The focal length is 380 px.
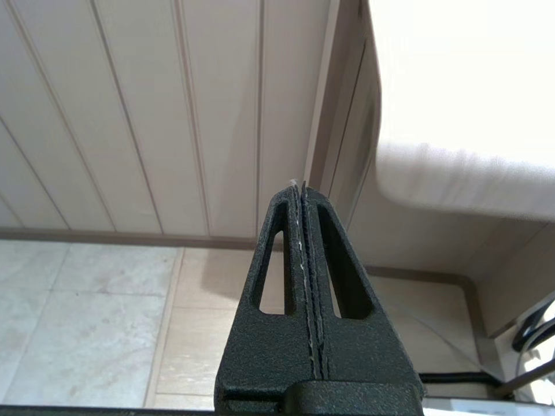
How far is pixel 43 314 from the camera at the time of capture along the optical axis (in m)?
0.936

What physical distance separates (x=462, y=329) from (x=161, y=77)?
87.6 centimetres

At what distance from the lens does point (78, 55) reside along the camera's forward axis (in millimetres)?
628

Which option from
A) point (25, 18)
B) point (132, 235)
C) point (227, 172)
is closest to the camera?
point (25, 18)

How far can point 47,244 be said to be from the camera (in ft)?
3.469

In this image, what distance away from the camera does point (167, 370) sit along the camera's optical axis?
2.830ft

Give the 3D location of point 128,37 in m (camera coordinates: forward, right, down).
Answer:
(0.597, -0.241, -0.275)

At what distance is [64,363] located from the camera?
865 millimetres

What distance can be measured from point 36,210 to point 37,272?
17.2cm

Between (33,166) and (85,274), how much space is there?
319 mm

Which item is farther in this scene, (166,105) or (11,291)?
(11,291)

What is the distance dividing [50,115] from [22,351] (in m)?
0.576

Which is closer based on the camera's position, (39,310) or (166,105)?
(166,105)

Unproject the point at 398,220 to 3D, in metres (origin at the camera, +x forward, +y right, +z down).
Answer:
(0.851, 0.269, 0.028)

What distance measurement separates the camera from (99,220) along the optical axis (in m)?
1.020

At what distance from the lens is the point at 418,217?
0.838 m

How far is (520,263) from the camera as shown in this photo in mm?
836

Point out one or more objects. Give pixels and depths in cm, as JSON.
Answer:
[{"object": "panelled wall", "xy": [97, 115], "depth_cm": 72.8}]
